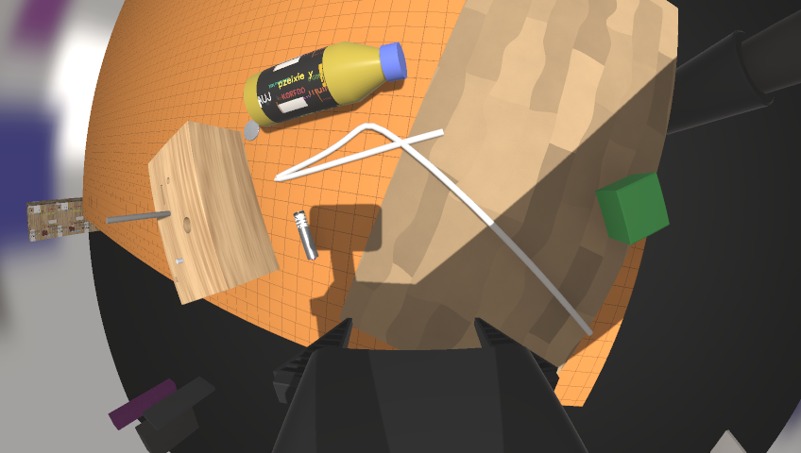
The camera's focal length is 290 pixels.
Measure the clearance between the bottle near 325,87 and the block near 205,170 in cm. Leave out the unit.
4.9
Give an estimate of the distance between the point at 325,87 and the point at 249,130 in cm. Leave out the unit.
12.3
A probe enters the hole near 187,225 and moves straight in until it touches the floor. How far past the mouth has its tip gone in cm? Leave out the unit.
0.8
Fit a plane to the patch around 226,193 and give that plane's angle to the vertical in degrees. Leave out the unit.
0
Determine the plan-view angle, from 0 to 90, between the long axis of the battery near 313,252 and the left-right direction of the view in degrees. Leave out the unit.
71
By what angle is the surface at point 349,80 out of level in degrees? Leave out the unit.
50
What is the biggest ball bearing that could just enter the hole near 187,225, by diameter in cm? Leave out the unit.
1.4
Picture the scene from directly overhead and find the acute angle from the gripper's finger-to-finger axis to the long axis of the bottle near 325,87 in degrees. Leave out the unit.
6
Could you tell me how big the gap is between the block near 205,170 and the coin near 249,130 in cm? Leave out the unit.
0.5
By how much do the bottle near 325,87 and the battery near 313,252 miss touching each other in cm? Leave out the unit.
8.1
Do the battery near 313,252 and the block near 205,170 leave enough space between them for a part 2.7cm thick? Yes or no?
Yes.
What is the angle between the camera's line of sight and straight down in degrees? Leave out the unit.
15
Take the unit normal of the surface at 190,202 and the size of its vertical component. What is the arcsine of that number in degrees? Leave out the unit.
90
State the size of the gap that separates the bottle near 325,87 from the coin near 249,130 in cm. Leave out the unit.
2.7
